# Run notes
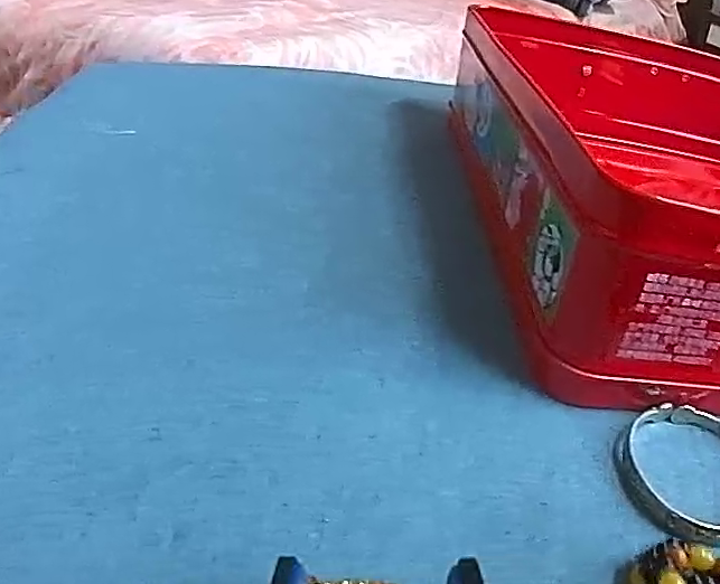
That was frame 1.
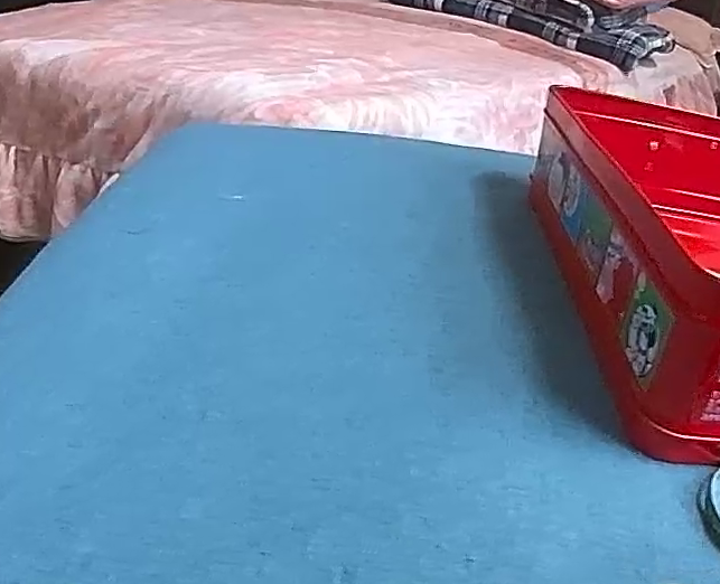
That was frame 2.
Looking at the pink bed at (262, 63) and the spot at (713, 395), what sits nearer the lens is the spot at (713, 395).
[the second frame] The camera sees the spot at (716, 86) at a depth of one hundred ninety centimetres.
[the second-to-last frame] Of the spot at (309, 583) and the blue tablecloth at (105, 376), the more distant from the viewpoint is the blue tablecloth at (105, 376).
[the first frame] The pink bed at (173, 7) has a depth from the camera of seventy-five centimetres.
